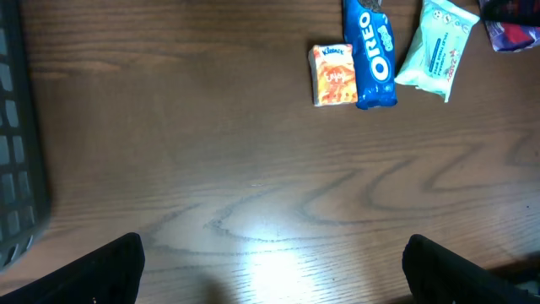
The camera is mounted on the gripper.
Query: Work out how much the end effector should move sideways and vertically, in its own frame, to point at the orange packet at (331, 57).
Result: right by 74 millimetres, up by 29 millimetres
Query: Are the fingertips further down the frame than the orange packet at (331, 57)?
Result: yes
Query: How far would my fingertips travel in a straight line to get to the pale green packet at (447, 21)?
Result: 428 millimetres
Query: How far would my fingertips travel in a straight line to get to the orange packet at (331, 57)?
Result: 296 millimetres
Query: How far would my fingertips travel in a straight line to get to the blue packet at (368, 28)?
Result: 329 millimetres
